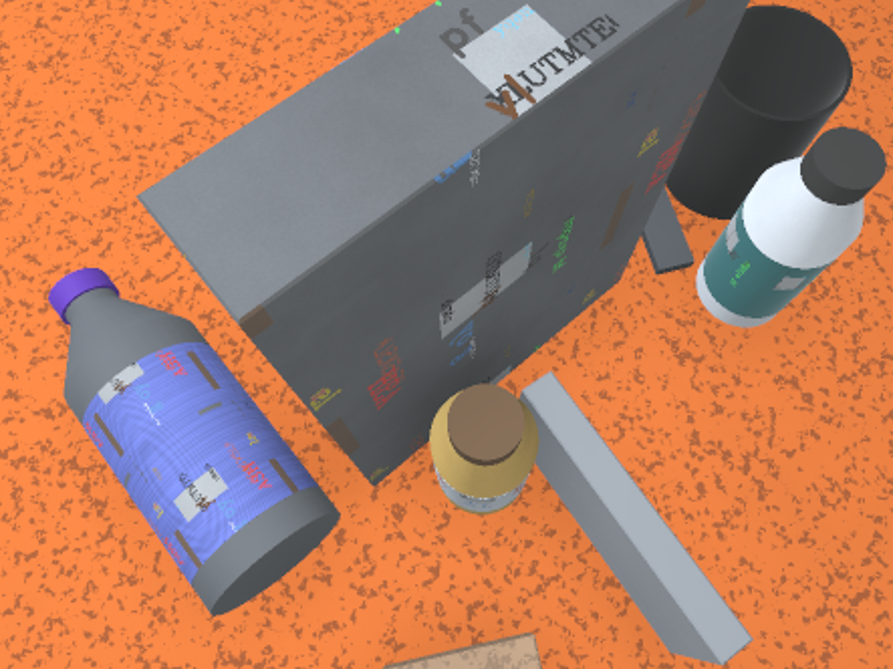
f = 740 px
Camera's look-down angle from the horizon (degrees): 70 degrees
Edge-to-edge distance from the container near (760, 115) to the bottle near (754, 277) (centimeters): 2 centimetres
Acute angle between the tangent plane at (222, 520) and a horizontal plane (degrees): 5 degrees
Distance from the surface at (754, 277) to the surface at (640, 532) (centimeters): 14 centimetres
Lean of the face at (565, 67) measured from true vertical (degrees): 89 degrees
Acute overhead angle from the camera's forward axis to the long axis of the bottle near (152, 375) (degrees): 35 degrees
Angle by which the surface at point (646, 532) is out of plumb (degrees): 89 degrees
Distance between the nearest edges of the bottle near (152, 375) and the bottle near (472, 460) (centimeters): 5 centimetres
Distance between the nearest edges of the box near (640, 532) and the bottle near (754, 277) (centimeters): 12 centimetres
